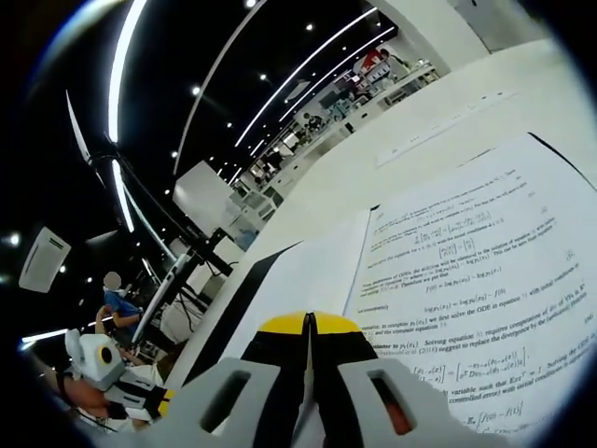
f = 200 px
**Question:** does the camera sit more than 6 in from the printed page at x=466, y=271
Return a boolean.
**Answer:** false

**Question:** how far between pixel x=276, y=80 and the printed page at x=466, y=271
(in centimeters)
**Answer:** 526.1 cm

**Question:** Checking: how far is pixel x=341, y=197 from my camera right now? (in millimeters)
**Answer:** 330 mm

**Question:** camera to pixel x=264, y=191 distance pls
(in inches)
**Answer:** 124.6 in

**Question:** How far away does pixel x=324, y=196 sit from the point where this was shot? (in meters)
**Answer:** 0.415 m

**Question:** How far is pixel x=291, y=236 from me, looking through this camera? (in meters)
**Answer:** 0.377 m

